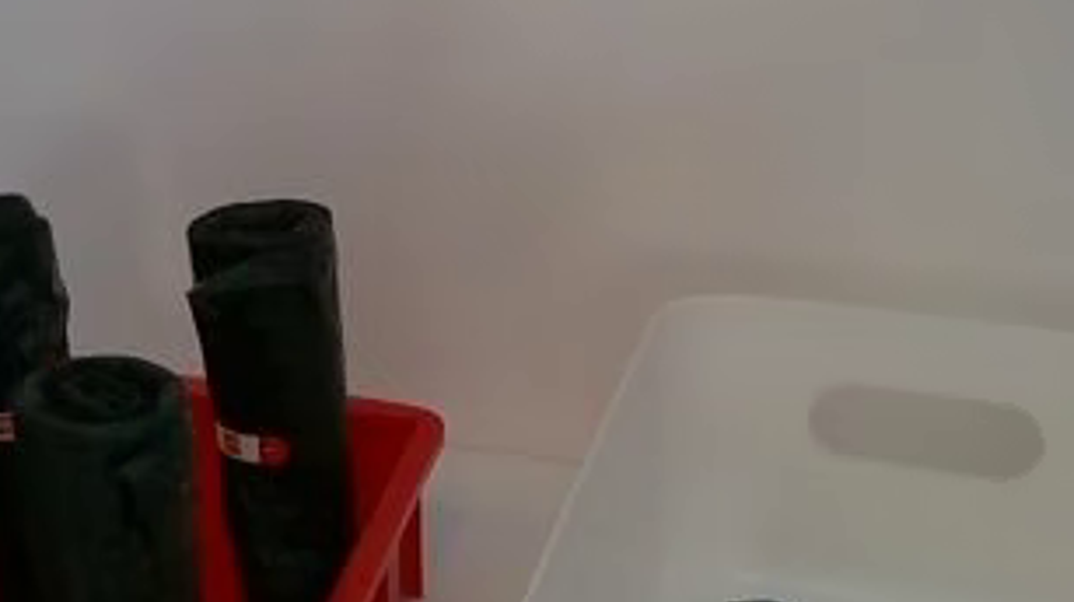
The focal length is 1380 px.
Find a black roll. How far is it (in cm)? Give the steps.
Position in the image: (264, 257)
Edges: (218, 433), (344, 423)
Apparent span = sqrt((344 - 218)^2 + (433 - 423)^2) = 126 px
Actual span: about 4.2 cm
Depth = focal length * actual span / apparent span = 1380 * 4.2 / 126 = 46.0 cm
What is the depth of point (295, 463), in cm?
45.8
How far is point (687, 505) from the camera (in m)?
0.523
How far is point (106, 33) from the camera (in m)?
0.609
